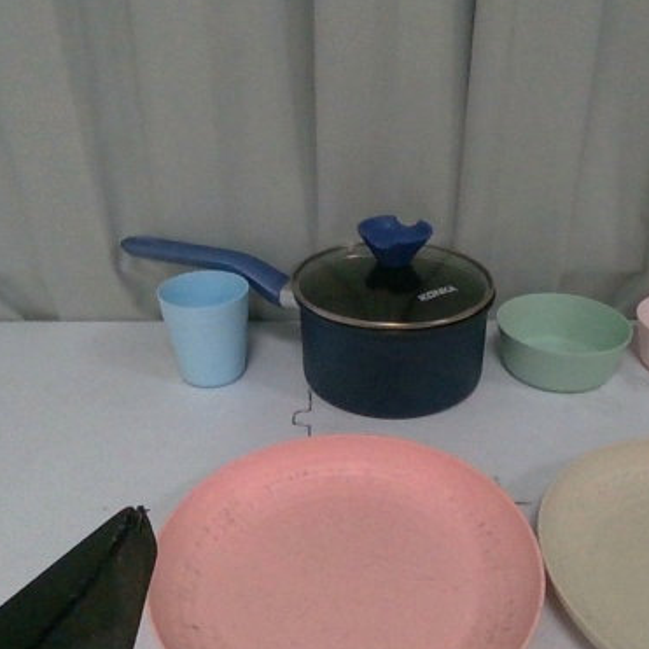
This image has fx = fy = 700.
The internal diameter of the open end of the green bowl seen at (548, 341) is 10.9 centimetres.
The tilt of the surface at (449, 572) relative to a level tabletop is 5°.
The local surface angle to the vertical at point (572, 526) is 61°.
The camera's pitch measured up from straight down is 62°.
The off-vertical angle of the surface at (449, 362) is 4°.
